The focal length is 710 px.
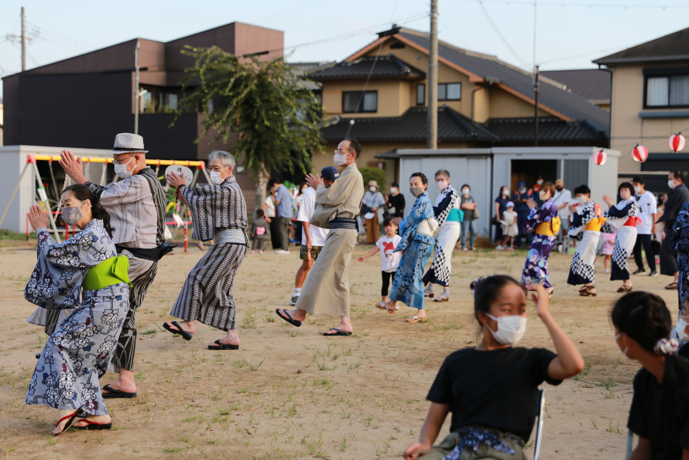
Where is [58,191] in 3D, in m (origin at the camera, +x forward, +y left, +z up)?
(22.02, 8.85, 1.19)

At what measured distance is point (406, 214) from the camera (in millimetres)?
20016

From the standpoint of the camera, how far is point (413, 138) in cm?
2936

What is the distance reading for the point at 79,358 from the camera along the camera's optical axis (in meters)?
4.09

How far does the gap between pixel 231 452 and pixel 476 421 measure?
1.82 metres

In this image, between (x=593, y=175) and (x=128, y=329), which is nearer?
(x=128, y=329)

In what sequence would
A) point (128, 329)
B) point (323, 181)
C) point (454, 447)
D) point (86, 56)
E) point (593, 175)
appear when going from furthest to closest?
point (86, 56), point (593, 175), point (323, 181), point (128, 329), point (454, 447)

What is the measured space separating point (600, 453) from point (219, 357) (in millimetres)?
3380

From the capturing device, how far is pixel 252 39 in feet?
107

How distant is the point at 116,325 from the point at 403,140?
26491 millimetres

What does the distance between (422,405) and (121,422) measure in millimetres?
1999

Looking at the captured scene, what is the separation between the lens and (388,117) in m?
31.2

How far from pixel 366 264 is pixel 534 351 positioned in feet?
39.8

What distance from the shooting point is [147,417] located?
4.59 metres

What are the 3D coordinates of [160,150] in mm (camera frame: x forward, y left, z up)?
(31516, 8154, 3499)

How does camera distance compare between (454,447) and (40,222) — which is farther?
(40,222)

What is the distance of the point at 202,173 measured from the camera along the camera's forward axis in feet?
84.3

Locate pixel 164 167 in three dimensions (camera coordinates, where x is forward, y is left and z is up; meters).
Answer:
(27.03, 6.83, 2.39)

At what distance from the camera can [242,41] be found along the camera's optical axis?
106 feet

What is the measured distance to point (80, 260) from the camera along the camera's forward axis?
13.3 ft

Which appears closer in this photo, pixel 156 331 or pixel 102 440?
pixel 102 440

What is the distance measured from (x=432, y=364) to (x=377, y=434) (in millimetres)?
1919

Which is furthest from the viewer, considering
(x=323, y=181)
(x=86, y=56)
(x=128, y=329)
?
(x=86, y=56)
